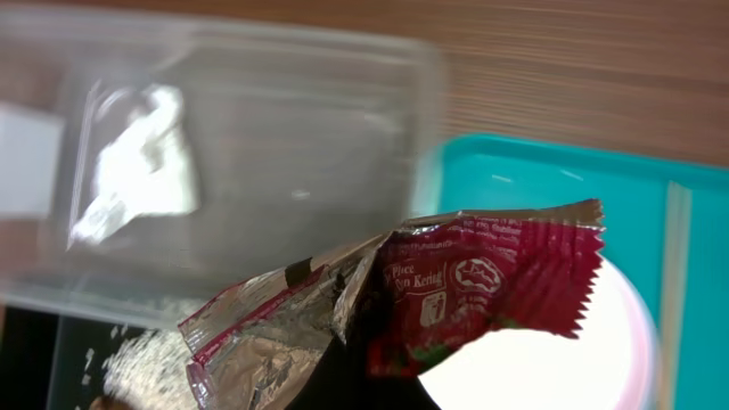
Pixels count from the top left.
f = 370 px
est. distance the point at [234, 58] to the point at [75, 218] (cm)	20.5
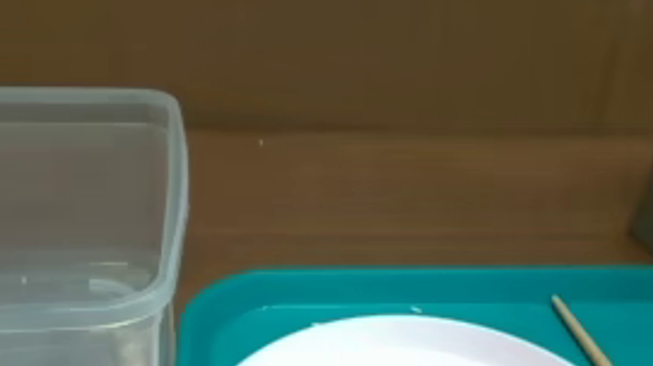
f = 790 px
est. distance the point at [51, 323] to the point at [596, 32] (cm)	50.9
